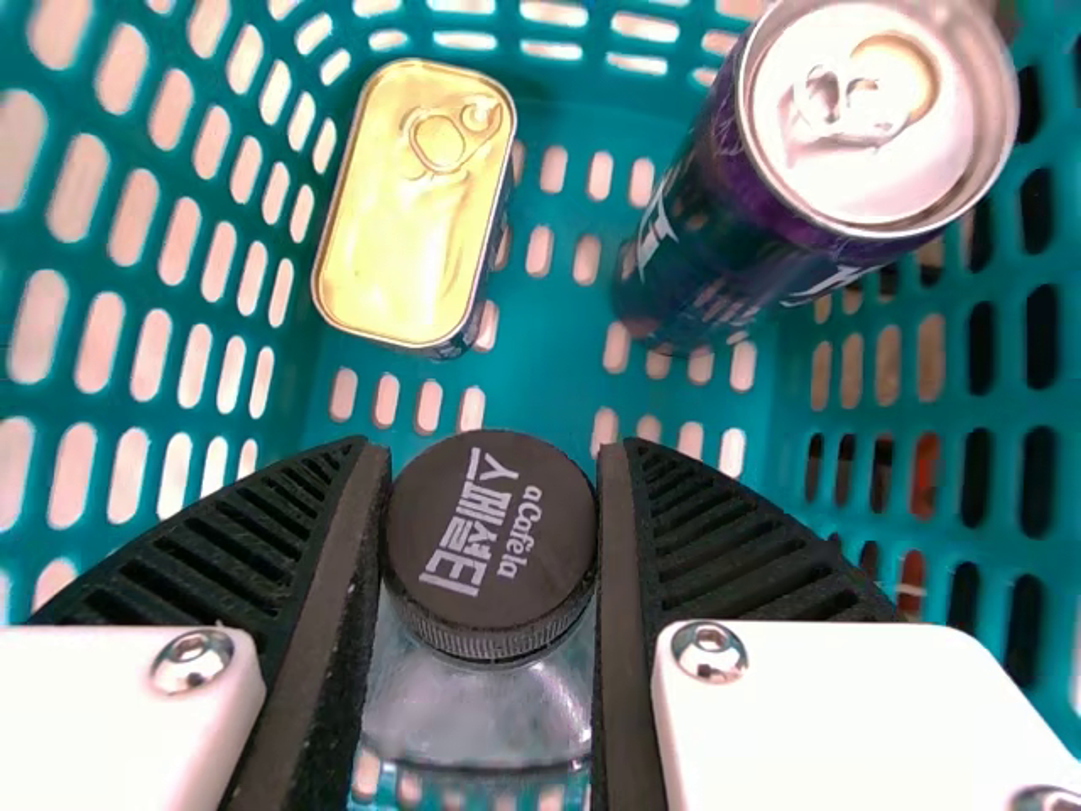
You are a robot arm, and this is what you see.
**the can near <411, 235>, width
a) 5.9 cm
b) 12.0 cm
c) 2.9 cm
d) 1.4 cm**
a) 5.9 cm

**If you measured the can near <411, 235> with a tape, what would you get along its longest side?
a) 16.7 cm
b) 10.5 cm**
b) 10.5 cm

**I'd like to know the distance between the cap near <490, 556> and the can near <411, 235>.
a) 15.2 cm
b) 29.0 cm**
a) 15.2 cm

